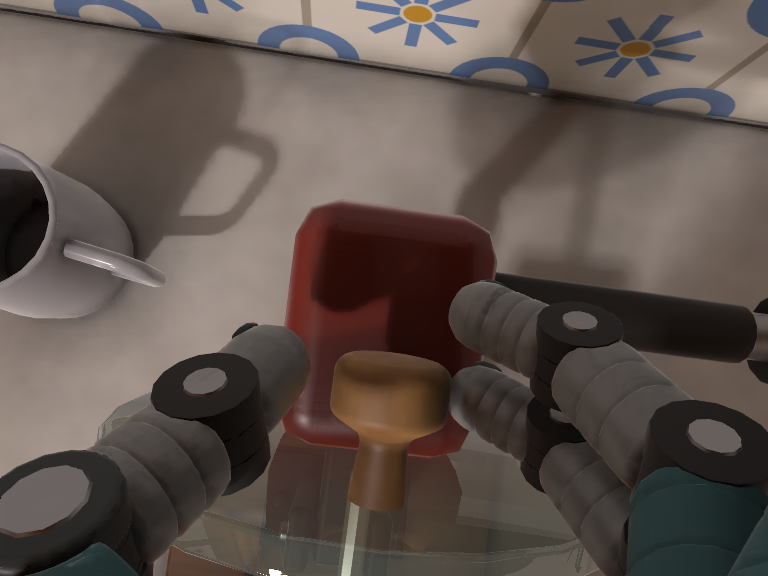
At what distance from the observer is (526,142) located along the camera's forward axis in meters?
0.452

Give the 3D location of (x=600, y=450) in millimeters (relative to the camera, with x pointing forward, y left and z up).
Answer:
(103, -36, -27)

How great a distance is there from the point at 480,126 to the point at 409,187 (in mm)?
71

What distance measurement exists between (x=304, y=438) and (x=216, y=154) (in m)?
0.307

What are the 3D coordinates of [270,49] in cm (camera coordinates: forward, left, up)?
(45.0, 8.3, 17.4)

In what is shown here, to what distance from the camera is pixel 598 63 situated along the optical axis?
41.1cm

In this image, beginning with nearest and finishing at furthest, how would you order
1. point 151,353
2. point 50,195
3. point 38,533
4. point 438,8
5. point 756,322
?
point 38,533 → point 756,322 → point 50,195 → point 438,8 → point 151,353

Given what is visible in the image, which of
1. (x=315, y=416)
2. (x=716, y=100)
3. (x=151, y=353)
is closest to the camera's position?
(x=315, y=416)

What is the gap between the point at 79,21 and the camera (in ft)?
1.452

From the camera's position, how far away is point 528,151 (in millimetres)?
452

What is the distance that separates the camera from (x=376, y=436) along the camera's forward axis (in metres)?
0.138

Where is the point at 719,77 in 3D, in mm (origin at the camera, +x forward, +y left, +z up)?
(411, -224, 141)

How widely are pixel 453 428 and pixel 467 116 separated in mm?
325

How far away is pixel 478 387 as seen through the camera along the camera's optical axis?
0.458ft

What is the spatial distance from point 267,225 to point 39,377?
179 mm

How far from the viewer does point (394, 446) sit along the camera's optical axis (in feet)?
0.463

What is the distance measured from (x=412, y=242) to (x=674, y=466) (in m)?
0.098

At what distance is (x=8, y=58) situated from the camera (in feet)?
1.403

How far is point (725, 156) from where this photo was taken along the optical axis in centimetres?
46.5

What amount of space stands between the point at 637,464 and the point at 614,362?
1.8cm

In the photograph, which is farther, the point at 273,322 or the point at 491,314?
the point at 273,322

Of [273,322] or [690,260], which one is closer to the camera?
[273,322]

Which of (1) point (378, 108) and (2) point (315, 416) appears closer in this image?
(2) point (315, 416)
